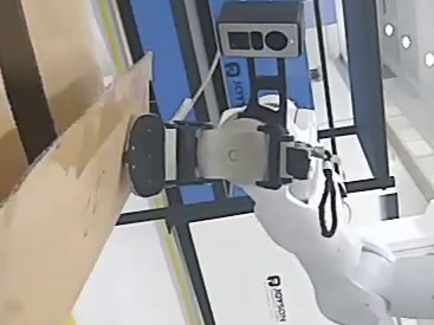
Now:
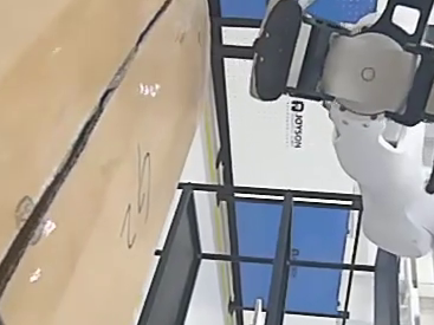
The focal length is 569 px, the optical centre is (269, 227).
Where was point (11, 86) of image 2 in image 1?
out of view
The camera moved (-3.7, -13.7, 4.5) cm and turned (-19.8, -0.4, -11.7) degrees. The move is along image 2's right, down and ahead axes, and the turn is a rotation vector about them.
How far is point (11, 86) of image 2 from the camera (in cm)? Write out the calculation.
Match in image 1: out of view, so can't triangulate
Depth ≈ 13.6 cm
